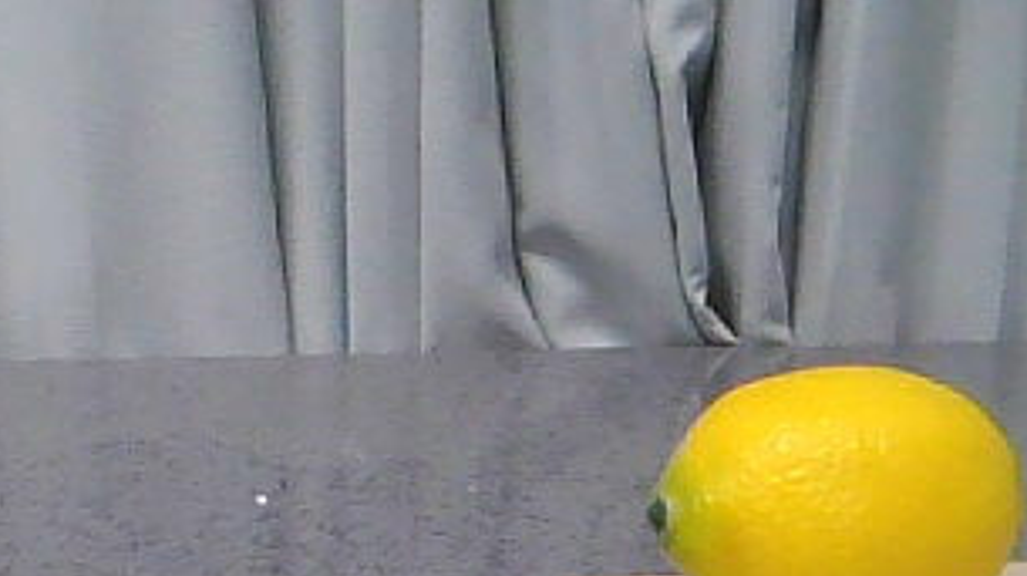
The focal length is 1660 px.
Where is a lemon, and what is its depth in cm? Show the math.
Location: (840, 503)
Edge pixels: (654, 503), (1025, 503)
Apparent size = 1025 − 654 = 371 px
True size ≈ 8.5 cm
Depth = focal length × true size / apparent size = 1660 × 8.5 / 371 = 38.0 cm
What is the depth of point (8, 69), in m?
0.708
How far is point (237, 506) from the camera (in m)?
0.549
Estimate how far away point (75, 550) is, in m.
0.508
